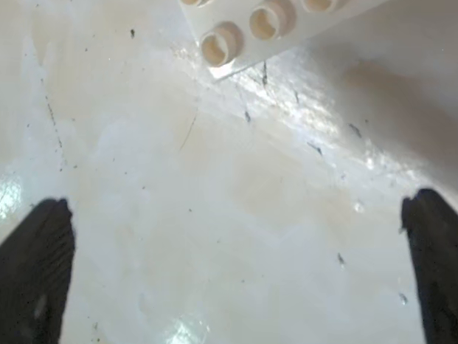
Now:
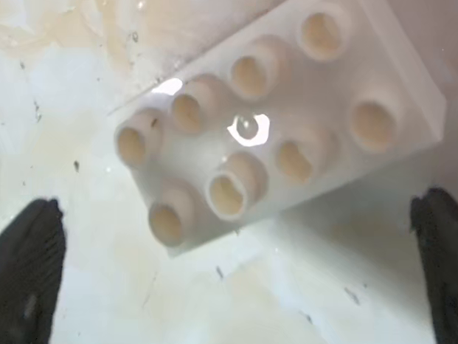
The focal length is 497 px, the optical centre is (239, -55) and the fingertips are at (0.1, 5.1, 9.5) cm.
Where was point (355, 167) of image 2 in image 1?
[366, 0]
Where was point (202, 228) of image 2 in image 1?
[242, 54]
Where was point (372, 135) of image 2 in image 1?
out of view
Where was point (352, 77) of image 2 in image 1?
out of view
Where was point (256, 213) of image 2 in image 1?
[286, 41]
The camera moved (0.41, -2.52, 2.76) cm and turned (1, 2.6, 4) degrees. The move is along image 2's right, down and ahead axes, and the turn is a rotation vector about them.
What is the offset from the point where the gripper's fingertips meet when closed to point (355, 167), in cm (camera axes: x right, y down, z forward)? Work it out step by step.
Same point in image 1: (366, 0)
Lens distortion: small
With the camera's turn undone = (366, 0) rotated by (-1, -2.6, -4) degrees = (346, 0)
Shift in y = 0 - 167 = -167 px
Pixels from centre = 0 - (-55) = 55 px
Depth = (focal length * move down - pixels from centre * move ahead) / shift = (497 * (-2.52) - 55 * 2.76) / (-167) = (-1252.44 - 151.8) / (-167) = -1404.24 / (-167) = 8.4 cm
Right of the camera: about 2.0 cm
Down from the camera: about 3.5 cm
Offset = (right, down, depth) - fingertips = (2.0, 3.5, 8.4) - (0.1, 5.1, 9.5) = (1.9, -1.6, -1.1) cm
Is that point where the fingertips would close? no
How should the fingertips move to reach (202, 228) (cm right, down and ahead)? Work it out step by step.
Same point in image 1: (242, 54)
Lens distortion: small
With the camera's turn undone = (242, 54) rotated by (-1, -2.6, -4) degrees = (227, 63)
Shift in y = 63 - 228 = -165 px
Pixels from centre = 63 - (-55) = 118 px
Depth = (focal length * move down - pixels from centre * move ahead) / shift = (497 * (-2.52) - 118 * 2.76) / (-165) = (-1252.44 - 325.68) / (-165) = -1578.12 / (-165) = 9.6 cm
Right of the camera: about -0.7 cm
Down from the camera: about 5.1 cm
Offset = (right, down, depth) - fingertips = (-0.7, 5.1, 9.6) - (0.1, 5.1, 9.5) = (-0.8, 0.0, 0.1) cm
Is that point where the fingertips would close? yes
